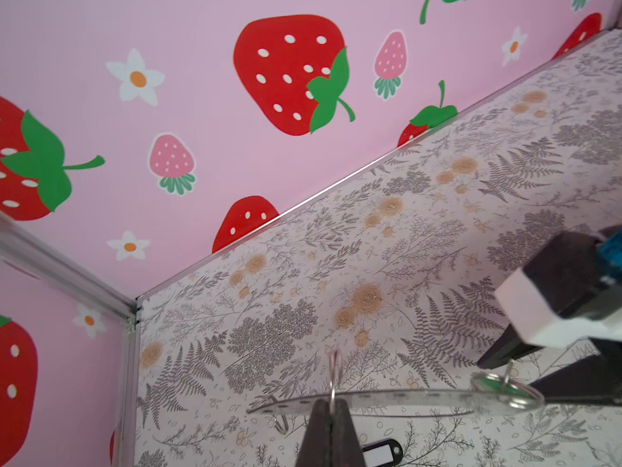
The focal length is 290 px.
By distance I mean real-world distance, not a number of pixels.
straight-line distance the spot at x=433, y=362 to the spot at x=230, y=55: 48 centimetres
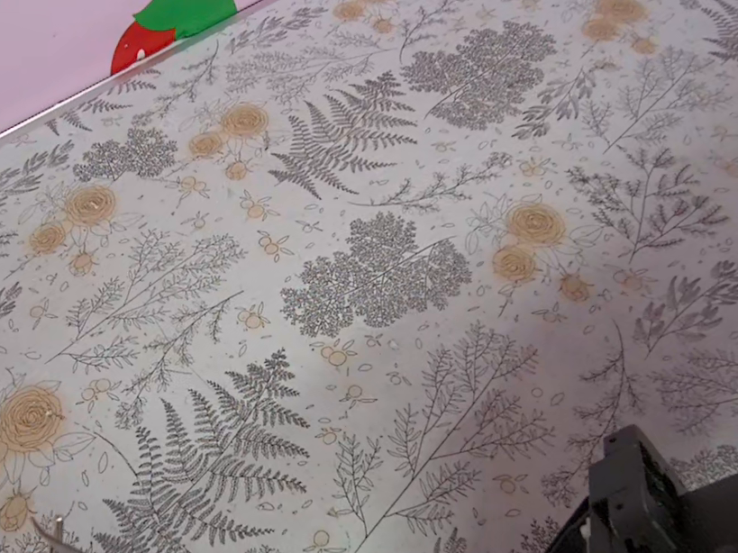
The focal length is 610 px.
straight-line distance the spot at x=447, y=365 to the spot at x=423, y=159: 18 centimetres
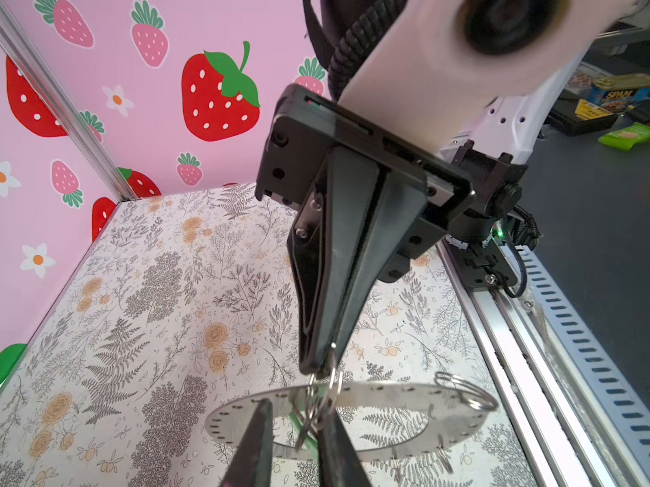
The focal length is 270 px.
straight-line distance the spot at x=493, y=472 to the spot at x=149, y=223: 71 centimetres
